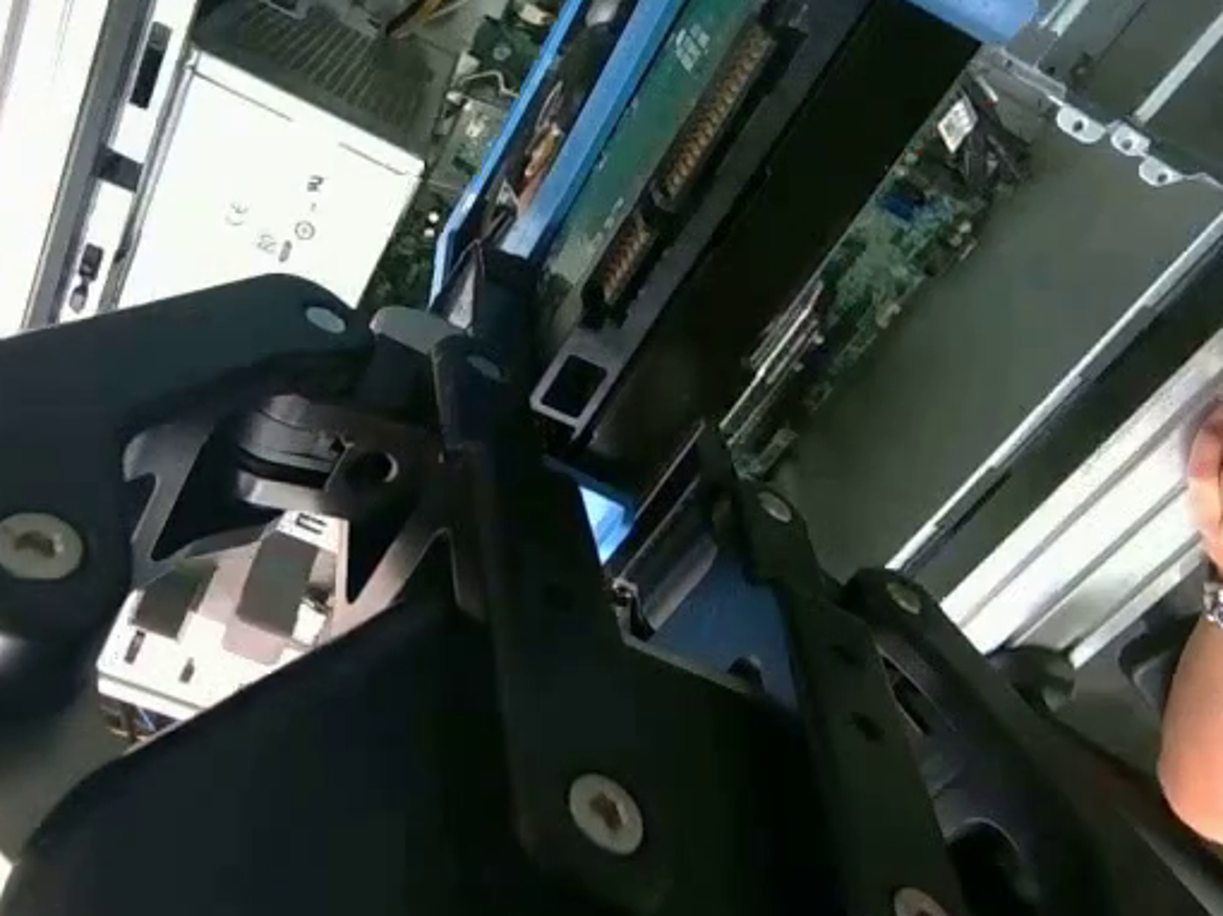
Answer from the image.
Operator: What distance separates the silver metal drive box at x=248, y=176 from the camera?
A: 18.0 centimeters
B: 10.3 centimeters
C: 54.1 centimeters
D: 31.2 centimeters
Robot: D
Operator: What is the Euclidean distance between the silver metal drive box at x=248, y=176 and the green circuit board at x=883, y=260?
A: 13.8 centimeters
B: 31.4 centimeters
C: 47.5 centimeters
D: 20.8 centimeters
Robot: B
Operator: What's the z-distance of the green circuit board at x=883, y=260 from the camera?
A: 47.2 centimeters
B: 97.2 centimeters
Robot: A
